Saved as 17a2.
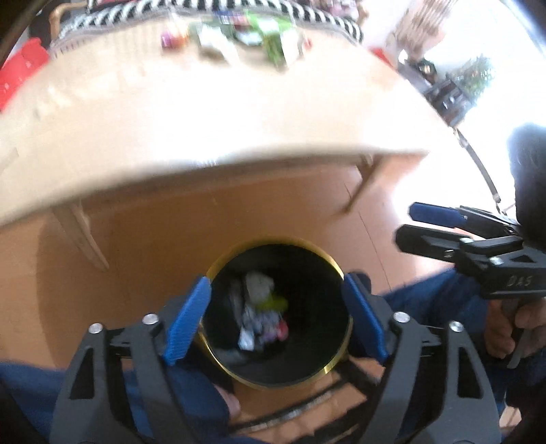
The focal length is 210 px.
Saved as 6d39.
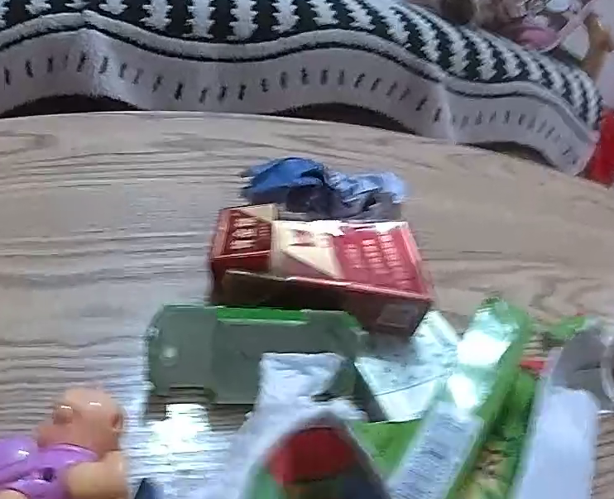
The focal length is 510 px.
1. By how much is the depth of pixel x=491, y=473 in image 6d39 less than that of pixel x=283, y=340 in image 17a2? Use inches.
12.2 inches
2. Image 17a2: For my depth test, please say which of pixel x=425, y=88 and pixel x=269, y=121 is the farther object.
pixel x=425, y=88
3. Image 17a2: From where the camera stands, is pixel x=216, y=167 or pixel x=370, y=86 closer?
pixel x=216, y=167
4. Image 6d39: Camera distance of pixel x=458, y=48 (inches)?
32.7 inches
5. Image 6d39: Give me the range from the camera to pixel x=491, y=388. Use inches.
6.4 inches
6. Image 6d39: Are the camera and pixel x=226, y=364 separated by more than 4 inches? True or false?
true
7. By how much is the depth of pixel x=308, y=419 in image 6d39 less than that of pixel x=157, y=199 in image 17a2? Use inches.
17.6 inches
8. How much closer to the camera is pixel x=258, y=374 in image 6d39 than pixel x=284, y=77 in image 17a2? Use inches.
1.5 inches
